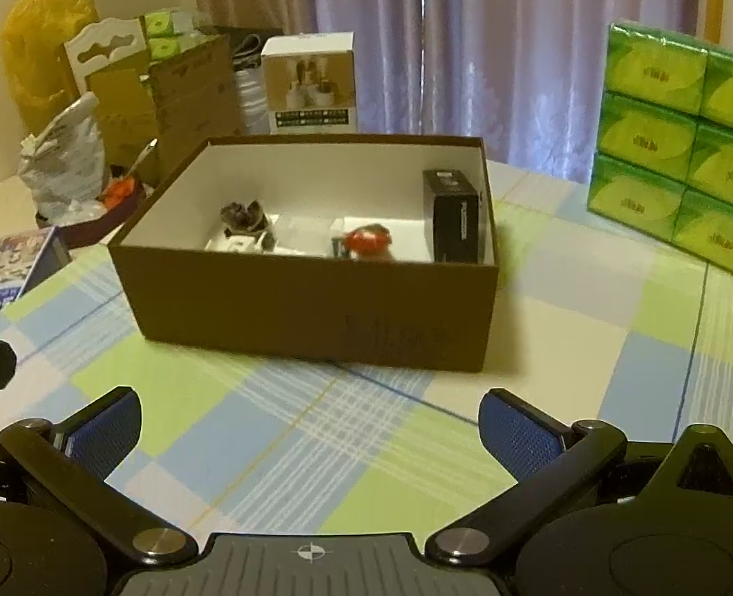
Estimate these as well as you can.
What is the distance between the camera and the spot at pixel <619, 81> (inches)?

21.1 in

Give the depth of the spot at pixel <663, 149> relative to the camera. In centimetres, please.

53.4 cm

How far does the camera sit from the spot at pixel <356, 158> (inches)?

23.5 in

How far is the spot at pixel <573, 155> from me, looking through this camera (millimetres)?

1482 mm

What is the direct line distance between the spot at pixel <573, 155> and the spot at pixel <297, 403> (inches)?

53.9 in

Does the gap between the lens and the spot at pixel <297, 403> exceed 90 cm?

No

